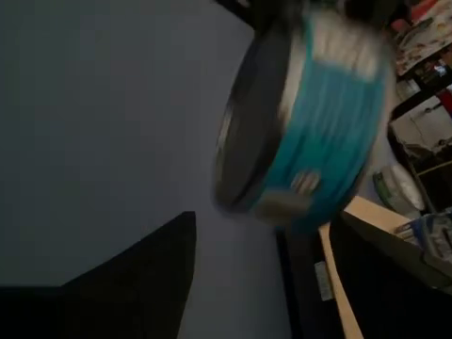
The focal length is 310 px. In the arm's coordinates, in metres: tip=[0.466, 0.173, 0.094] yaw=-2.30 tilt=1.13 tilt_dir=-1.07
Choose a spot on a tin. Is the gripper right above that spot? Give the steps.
Tin: pixel (307, 112)
Going straight down, the gripper lands at: (262, 223)
Error right in the image ≈ -0.020 m, ignoring height (the point only appears right of the landing spot because of the viewpoint)
Error up in the image ≈ 0.006 m
Image right, in the arm's axes = (cos(yaw), sin(yaw)) = (cos(-2.30), sin(-2.30)) = (-0.666, -0.746)
Image up, in the arm's axes = (-sin(yaw), cos(yaw)) = (0.746, -0.666)
Move = error right × image right + error up × image up = -0.020 × (-0.666, -0.746) + 0.006 × (0.746, -0.666) = (0.018, 0.011) m
Goal = tip + move = (0.466, 0.173) + (0.018, 0.011) = (0.484, 0.184) m
Distance to move = √(0.018² + 0.011²) = 0.021 m
Lined up (within 0.02 m)? 0.021 ≥ 0.02, so no
